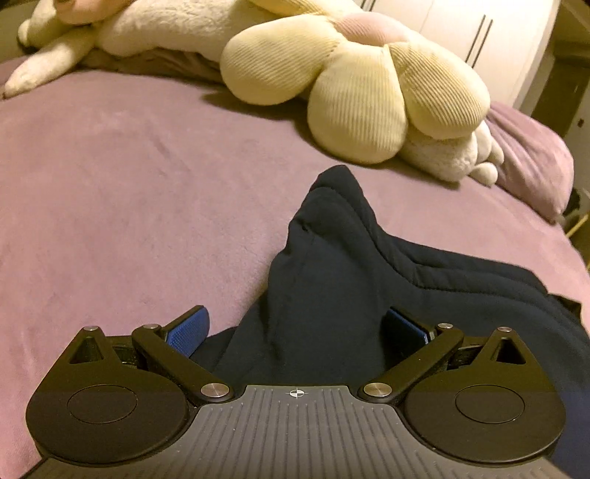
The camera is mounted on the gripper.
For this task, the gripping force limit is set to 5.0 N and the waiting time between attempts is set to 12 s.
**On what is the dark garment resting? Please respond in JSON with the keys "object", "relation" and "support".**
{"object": "dark garment", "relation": "on", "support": "bed"}

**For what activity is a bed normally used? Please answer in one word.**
Sleeping

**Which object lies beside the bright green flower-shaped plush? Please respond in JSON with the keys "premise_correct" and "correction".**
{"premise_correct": false, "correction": "The flower-shaped plush is cream or pale yellow, not bright green."}

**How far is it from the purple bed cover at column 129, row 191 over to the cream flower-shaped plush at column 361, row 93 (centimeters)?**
30.8

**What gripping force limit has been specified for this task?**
5.0 N

